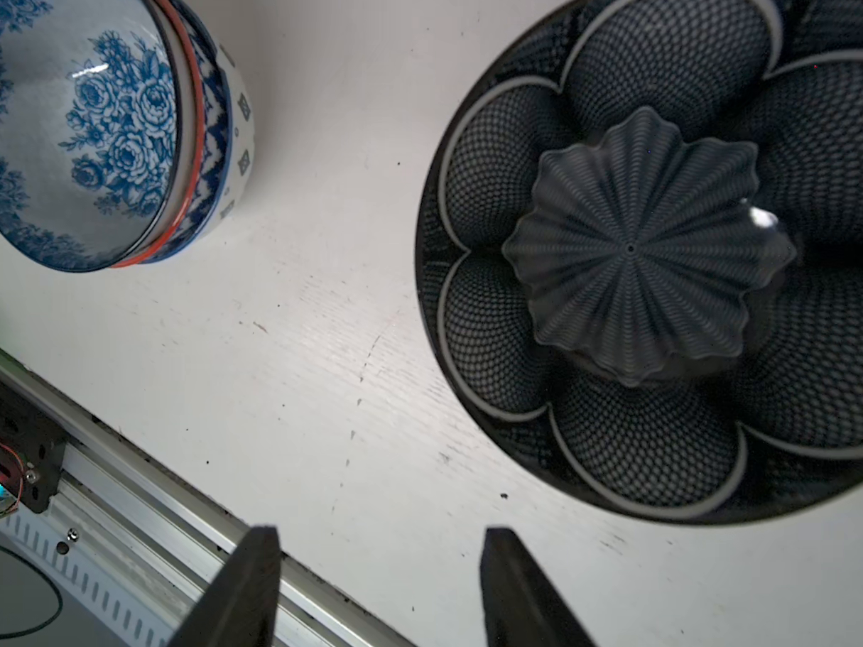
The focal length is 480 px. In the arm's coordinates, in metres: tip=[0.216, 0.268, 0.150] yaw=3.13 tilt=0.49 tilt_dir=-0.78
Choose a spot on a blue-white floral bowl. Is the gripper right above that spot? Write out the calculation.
Blue-white floral bowl: pixel (75, 152)
Where the gripper would land: (479, 358)
Gap right in the picture ≈ -0.185 m
Gap up in the picture ≈ 0.090 m
Picture right, in the arm's axes = (cos(yaw), sin(yaw)) = (cos(3.13), sin(3.13)) = (-1.000, 0.012)
Picture up, in the arm's axes = (-sin(yaw), cos(yaw)) = (-0.012, -1.000)
Move = gap right × picture right + gap up × picture up = -0.185 × (-1.000, 0.012) + 0.090 × (-0.012, -1.000) = (0.184, -0.092) m
Target = tip + move = (0.216, 0.268) + (0.184, -0.092) = (0.400, 0.176) m
Distance to move = √(0.184² + (-0.092)²) = 0.206 m
Lined up (within 0.02 m)? 0.206 ≥ 0.02, so no
